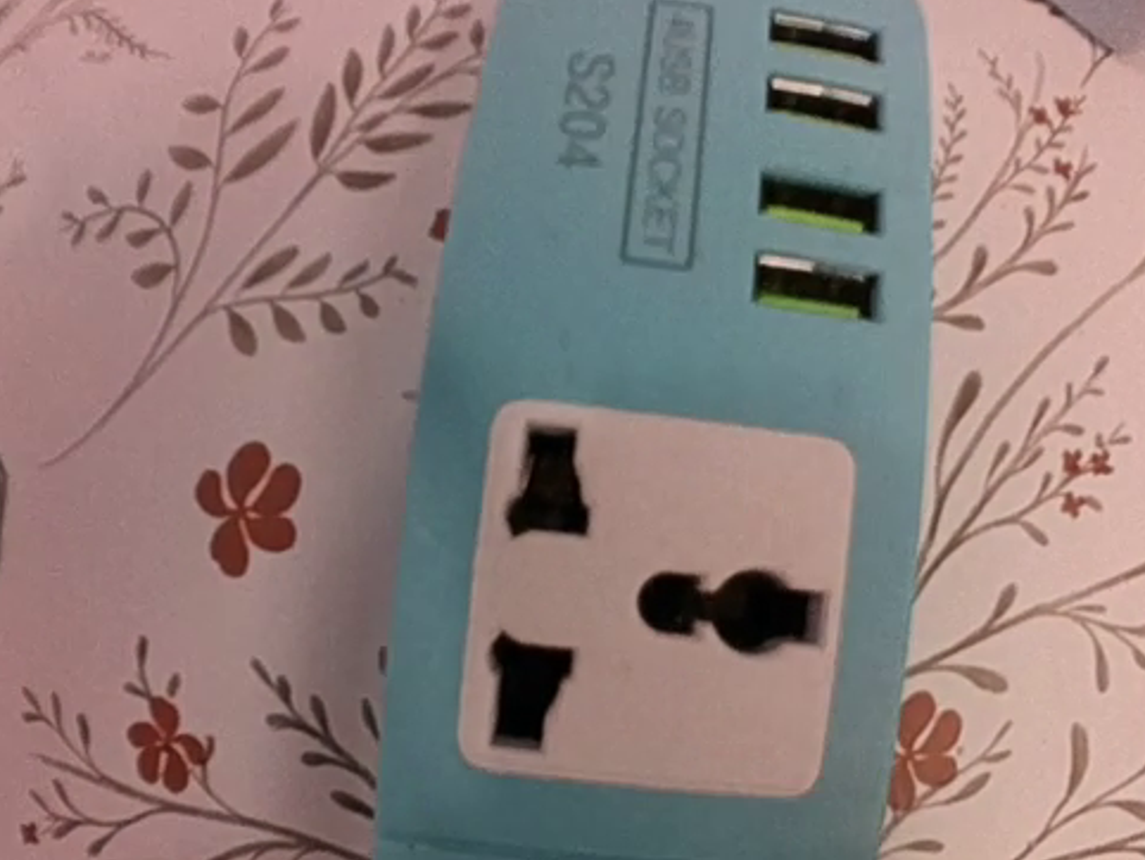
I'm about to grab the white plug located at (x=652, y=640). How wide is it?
3.4 cm
